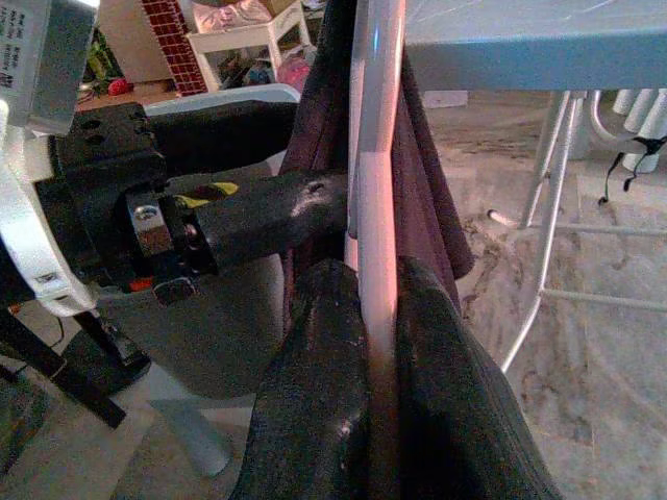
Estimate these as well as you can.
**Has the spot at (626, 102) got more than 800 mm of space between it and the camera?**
Yes

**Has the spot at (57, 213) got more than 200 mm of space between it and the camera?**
No

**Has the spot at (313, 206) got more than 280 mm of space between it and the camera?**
No

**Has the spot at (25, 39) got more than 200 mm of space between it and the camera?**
No

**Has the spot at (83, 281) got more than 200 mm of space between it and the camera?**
No

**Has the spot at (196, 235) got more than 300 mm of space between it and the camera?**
No

